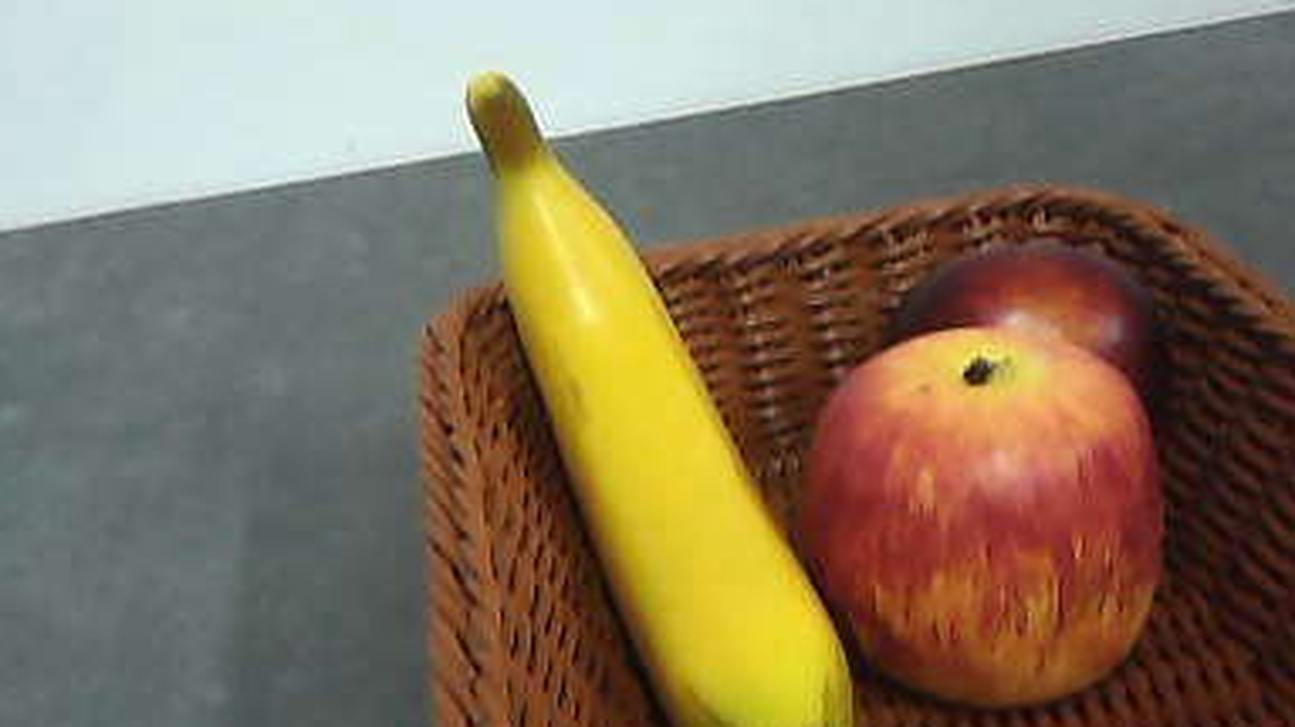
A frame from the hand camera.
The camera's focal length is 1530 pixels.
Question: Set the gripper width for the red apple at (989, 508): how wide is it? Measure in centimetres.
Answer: The red apple at (989, 508): about 7.0 centimetres.

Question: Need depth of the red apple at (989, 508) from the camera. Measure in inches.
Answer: It's 11.3 inches away.

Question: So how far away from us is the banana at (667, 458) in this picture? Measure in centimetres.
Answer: Close to 33.5 centimetres.

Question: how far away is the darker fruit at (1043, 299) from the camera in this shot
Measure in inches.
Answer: 13.4 inches from the camera.

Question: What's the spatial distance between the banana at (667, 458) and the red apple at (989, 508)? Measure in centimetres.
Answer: That's roughly 7.3 centimetres.

